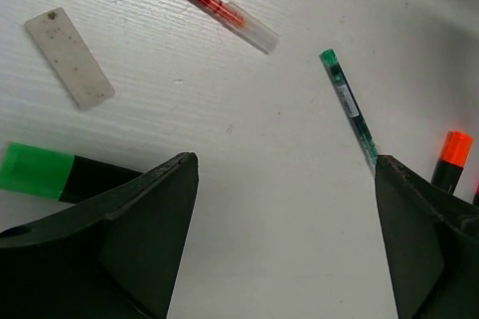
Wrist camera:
the white eraser at 53,31 lateral side relative to the gripper ... left
remaining stroke from the jaw tips to the white eraser at 53,31 ... 85 mm
